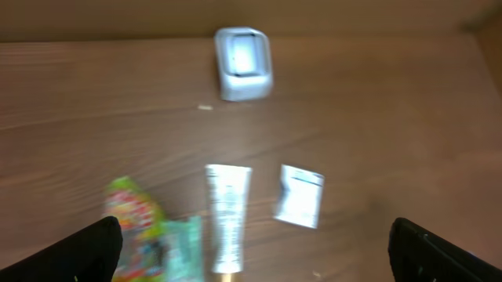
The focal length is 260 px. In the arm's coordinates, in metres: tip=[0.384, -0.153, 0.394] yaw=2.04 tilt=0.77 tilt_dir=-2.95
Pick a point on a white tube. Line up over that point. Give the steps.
White tube: at (229, 177)
Spot straight below the gripper: (196, 217)
Offset right in the picture ≈ 0.058 m
Offset up in the picture ≈ 0.076 m
Picture right, in the arm's axes = (cos(yaw), sin(yaw)) = (cos(2.04), sin(2.04)) = (-0.452, 0.892)
Picture up, in the arm's axes = (-sin(yaw), cos(yaw)) = (-0.892, -0.452)
Move = offset right × picture right + offset up × picture up = 0.058 × (-0.452, 0.892) + 0.076 × (-0.892, -0.452) = (-0.094, 0.017) m
Target = tip + move = (0.384, -0.153) + (-0.094, 0.017) = (0.290, -0.136) m
Length of the move = √((-0.094)² + 0.017²) = 0.096 m
Lined up before moving (within 0.02 m)? 0.096 ≥ 0.02, so no
